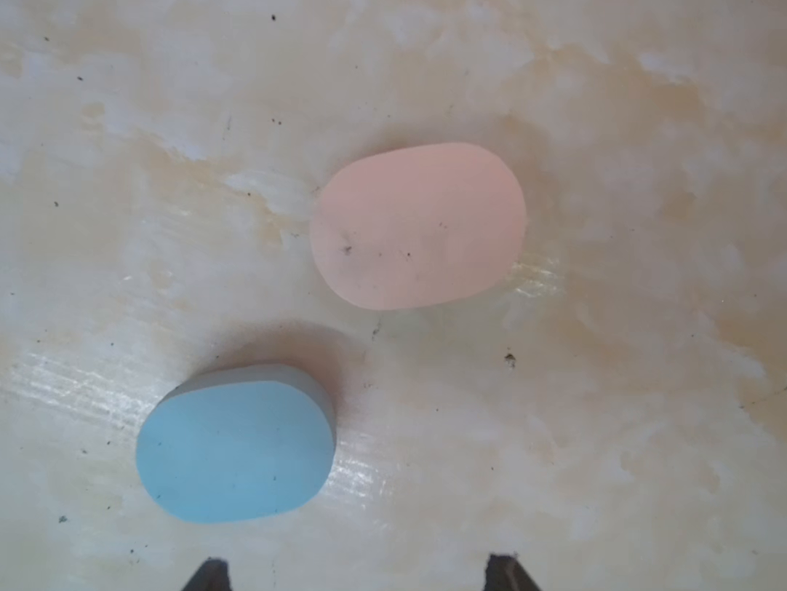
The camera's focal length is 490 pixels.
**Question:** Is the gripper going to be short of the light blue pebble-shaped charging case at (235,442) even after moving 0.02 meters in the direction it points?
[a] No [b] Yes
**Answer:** b

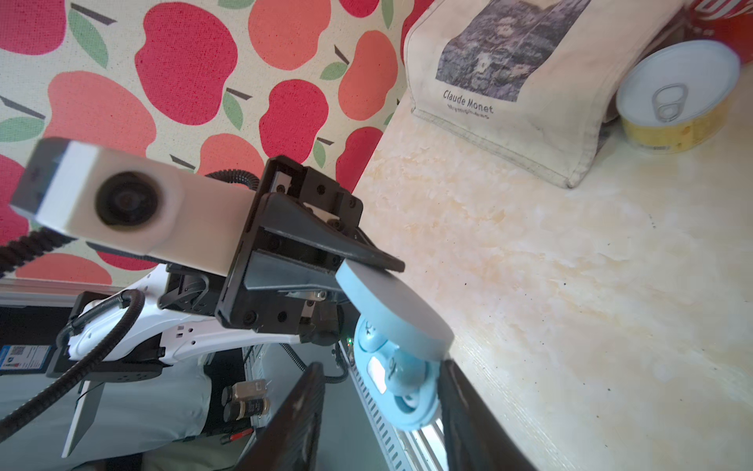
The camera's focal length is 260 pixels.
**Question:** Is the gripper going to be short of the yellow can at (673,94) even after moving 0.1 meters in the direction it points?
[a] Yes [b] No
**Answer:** a

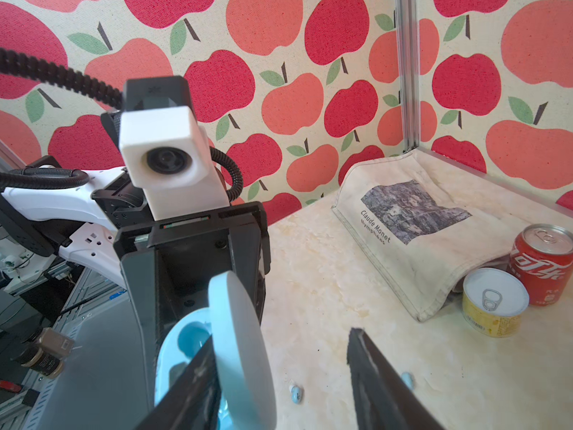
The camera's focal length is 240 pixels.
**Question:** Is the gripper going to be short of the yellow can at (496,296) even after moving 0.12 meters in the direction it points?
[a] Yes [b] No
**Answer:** a

